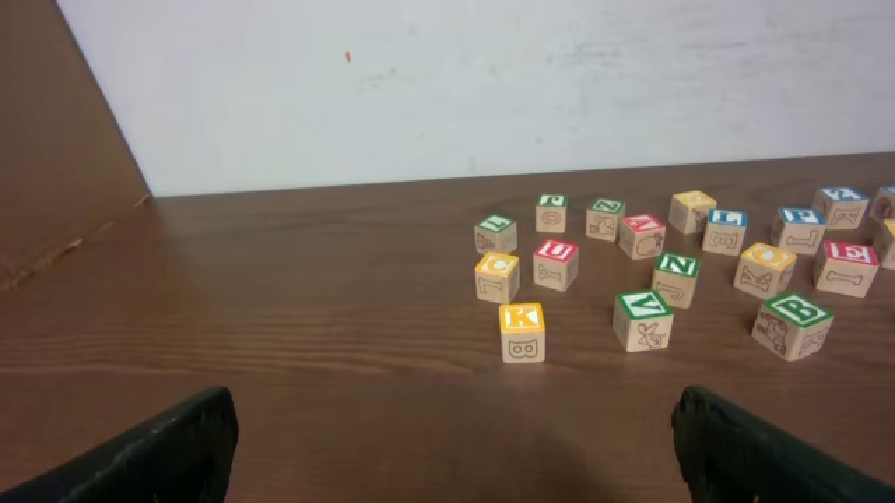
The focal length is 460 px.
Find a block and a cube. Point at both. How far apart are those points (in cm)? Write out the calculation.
Block: at (790, 329), depth ≈ 28.8 cm
Cube: at (765, 267), depth ≈ 33.9 cm
Offset in the image plane ≈ 4.2 cm
Depth offset = 33.9 - 28.8 = 5.1 cm
Distance = sqrt(offset in the image plane^2 + depth offset^2) = sqrt(4.2^2 + 5.1^2) = 6.6 cm
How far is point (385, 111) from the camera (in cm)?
58.5
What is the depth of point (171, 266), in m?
0.497
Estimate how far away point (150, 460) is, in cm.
7.0
